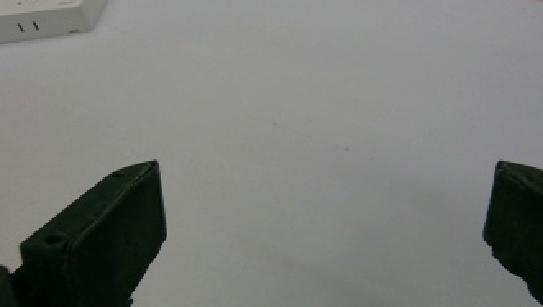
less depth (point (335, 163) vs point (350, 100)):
point (335, 163)
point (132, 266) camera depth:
0.077 metres
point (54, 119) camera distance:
0.241 metres
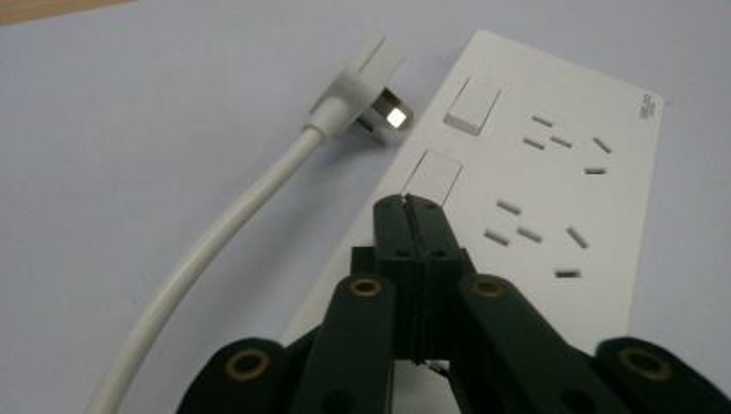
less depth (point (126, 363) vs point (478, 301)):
point (478, 301)
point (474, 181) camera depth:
0.128 metres
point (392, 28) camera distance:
0.206 metres
